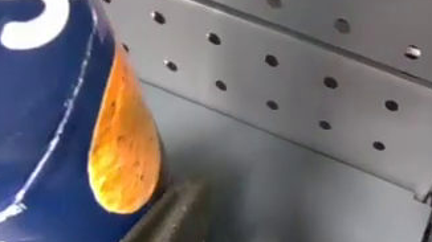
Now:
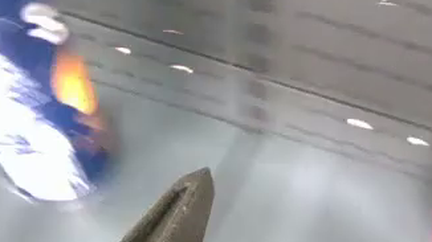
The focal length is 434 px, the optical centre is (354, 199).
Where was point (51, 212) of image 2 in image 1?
out of view
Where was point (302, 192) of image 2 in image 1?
out of view
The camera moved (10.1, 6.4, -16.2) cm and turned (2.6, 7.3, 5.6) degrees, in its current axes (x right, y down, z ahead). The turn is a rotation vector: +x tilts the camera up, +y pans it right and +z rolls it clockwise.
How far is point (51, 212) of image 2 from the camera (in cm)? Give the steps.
Same point in image 1: out of view, so can't triangulate
Depth ≈ 28.9 cm
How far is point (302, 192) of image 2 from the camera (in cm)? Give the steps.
Same point in image 1: out of view, so can't triangulate
Depth ≈ 32.8 cm
